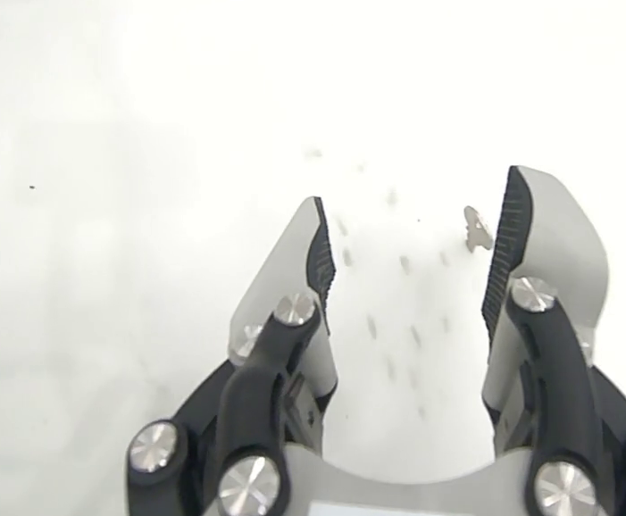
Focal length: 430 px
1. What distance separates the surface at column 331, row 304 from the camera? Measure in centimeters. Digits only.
17.6
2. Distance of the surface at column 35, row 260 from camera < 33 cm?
Yes
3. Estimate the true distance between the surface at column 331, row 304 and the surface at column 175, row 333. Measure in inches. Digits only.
2.4
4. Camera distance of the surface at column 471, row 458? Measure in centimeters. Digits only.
16.2
